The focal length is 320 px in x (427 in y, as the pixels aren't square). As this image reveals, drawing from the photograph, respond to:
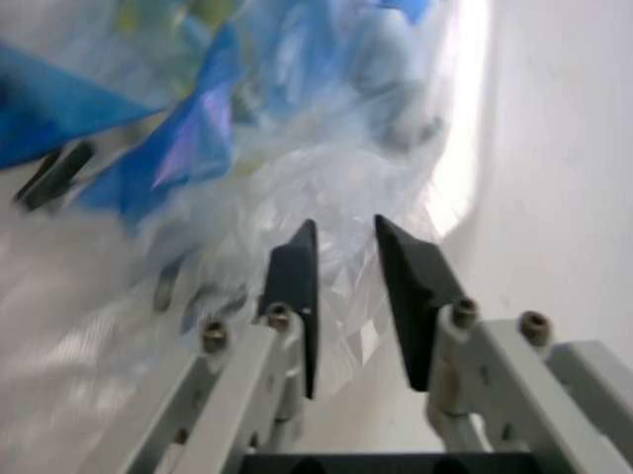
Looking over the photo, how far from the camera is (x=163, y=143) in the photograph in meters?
0.182

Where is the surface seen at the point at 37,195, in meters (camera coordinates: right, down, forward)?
(-0.163, -0.020, 0.187)

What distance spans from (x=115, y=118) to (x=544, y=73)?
10.61 inches

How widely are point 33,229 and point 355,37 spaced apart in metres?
0.210

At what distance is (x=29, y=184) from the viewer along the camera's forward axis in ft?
0.612

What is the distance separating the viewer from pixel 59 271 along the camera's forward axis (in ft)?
0.607

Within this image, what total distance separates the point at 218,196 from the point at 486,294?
0.589 ft

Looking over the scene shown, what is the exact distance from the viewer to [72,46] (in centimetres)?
18.8

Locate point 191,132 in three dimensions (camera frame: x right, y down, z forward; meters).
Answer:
(-0.070, -0.046, 0.184)

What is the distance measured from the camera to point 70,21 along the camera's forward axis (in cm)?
18.7

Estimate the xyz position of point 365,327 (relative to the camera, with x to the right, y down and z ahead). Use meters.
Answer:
(0.034, 0.044, 0.213)

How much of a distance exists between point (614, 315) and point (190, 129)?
280 mm

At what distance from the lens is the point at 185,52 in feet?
0.622

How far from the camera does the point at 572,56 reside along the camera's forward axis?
20.6cm

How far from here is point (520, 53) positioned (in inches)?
8.20

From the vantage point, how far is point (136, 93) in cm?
18.8

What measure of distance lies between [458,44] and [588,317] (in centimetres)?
15.8

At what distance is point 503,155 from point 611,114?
69 millimetres
